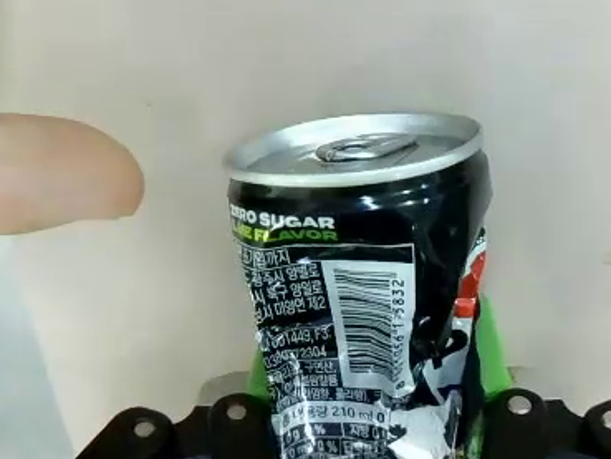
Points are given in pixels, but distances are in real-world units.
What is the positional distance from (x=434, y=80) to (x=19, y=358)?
1412 millimetres

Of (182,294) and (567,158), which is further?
(182,294)

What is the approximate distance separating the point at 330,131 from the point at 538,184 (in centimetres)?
5.3

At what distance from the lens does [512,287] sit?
5.80 inches

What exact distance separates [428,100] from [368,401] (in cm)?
6.9

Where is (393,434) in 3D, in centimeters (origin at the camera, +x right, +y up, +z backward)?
(1.6, -3.9, -10.8)

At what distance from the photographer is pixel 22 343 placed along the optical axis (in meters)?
1.284

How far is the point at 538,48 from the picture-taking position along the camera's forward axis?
127 millimetres

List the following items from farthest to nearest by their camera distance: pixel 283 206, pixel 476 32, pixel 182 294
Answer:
pixel 182 294 > pixel 476 32 > pixel 283 206

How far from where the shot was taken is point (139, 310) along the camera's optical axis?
0.529 feet

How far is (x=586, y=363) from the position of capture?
153 millimetres

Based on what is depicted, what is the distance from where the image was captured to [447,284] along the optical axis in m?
0.105

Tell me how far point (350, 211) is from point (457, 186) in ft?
0.065

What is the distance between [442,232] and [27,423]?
1.553m

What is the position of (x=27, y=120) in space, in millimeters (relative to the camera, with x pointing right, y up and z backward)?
(-74, 28, -147)

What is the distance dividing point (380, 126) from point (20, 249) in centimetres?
10.7

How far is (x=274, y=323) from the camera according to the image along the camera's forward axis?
105 millimetres

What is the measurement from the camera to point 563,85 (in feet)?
0.424

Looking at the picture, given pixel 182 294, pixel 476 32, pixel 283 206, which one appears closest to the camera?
pixel 283 206

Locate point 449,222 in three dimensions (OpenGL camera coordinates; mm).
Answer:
(25, 1, -102)

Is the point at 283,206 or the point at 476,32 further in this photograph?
the point at 476,32

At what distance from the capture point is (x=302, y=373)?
4.21 inches
